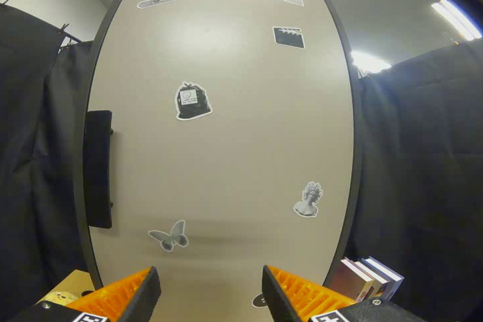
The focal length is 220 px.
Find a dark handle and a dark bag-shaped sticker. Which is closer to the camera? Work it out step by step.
Dark handle: at (99, 118), depth ≈ 19.3 cm
Dark bag-shaped sticker: at (191, 97), depth ≈ 22.8 cm
Depths: 19.3 < 22.8
Answer: dark handle
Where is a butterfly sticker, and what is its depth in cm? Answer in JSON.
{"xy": [173, 240], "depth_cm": 25.4}
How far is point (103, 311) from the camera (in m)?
0.076
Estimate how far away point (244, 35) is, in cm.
21.9
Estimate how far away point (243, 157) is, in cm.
24.4
